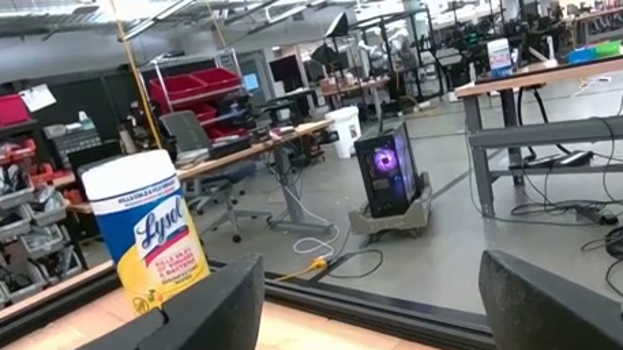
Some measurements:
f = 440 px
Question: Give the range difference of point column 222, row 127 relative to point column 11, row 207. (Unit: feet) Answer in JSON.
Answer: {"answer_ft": 9.4}

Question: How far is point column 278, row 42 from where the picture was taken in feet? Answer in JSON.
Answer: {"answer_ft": 16.4}

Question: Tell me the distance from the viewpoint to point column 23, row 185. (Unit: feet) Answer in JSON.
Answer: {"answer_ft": 6.5}

